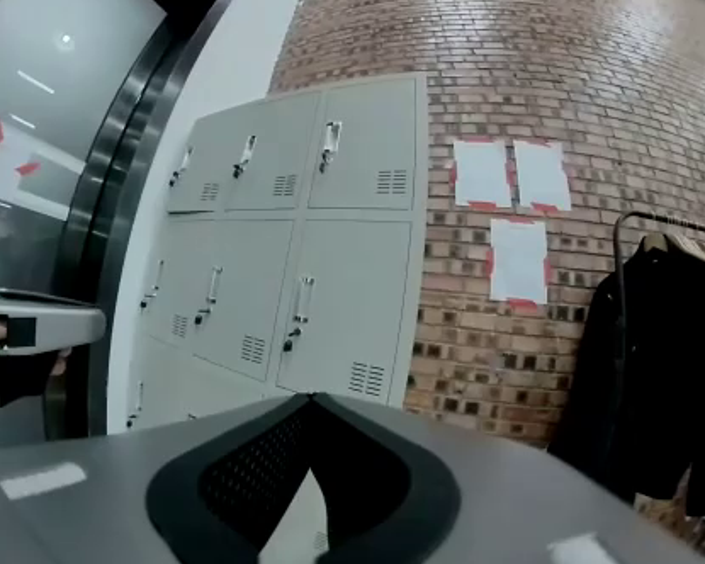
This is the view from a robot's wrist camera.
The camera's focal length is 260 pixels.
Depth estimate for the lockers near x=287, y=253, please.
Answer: Roughly 62.1cm
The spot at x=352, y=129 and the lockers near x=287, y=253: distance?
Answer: Roughly 37.8cm
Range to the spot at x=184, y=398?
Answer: Roughly 63.8cm
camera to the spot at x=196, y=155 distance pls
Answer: Roughly 79.2cm
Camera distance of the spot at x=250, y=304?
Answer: Roughly 62.5cm
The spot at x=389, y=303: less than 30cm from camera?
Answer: Nope
